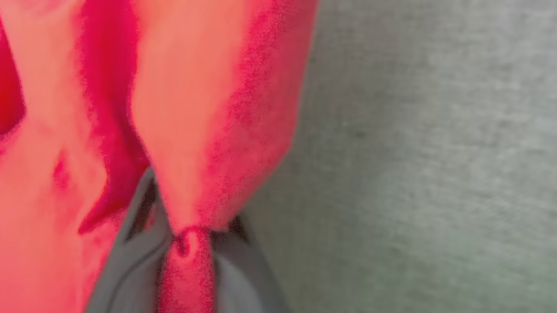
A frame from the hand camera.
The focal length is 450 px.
> Estimate how far the surface at (340,68) lies from the surface at (341,275) in the physical scene.
My estimate is 2.2 inches.
> Tell me how far into the scene the surface at (341,275) sits, measured from the camera.
It's roughly 4.9 inches from the lens.
> Tell me how far into the scene the surface at (499,125) sits, measured from the camera.
The camera is 4.2 inches from the surface at (499,125).
